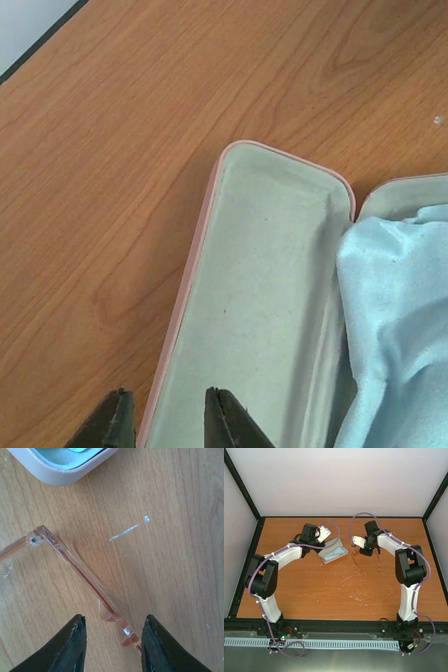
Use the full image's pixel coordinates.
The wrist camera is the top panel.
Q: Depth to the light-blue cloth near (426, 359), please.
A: approximately 15.8 centimeters
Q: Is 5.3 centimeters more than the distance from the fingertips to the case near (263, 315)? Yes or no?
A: no
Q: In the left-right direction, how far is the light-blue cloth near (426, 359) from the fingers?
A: 9.8 centimeters right
